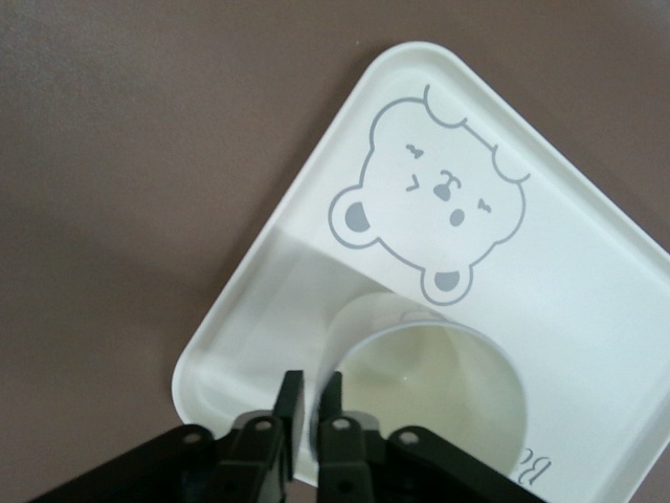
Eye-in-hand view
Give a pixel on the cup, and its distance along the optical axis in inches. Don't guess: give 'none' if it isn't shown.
[440, 409], 8 inches
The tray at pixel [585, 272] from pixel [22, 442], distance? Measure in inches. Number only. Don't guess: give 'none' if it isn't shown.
12
